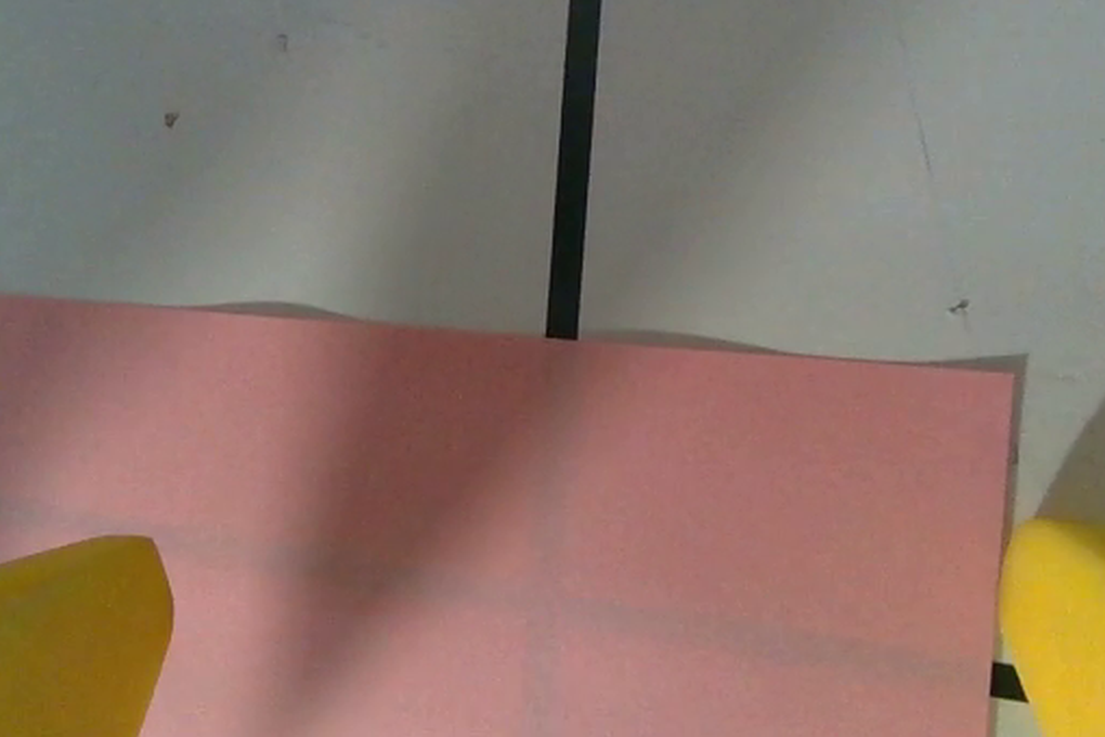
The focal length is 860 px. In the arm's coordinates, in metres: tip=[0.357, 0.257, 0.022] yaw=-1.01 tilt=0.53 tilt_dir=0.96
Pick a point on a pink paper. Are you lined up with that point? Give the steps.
Pink paper: pixel (453, 549)
Going straight down, the gripper lands at: (597, 548)
Error right in the image ≈ -0.019 m
Error up in the image ≈ -0.001 m
Image right, in the arm's axes = (cos(yaw), sin(yaw)) = (cos(-1.01), sin(-1.01)) = (0.532, -0.847)
Image up, in the arm's axes = (-sin(yaw), cos(yaw)) = (0.847, 0.532)
Move = error right × image right + error up × image up = -0.019 × (0.532, -0.847) + (-0.001) × (0.847, 0.532) = (-0.011, 0.016) m
New position = tip + move = (0.357, 0.257) + (-0.011, 0.016) = (0.346, 0.273) m
Distance to move = √((-0.011)² + 0.016²) = 0.019 m
Lined up (within 0.02 m)? 0.019 < 0.02, so yes
